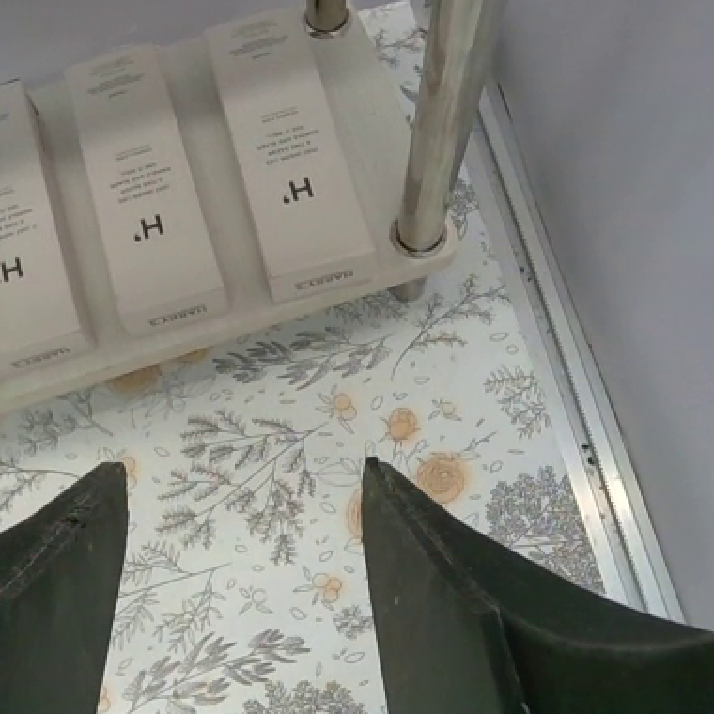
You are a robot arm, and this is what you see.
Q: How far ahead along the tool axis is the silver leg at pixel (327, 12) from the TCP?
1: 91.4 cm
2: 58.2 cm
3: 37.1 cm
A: 3
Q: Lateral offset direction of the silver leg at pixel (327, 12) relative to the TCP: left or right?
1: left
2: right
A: 2
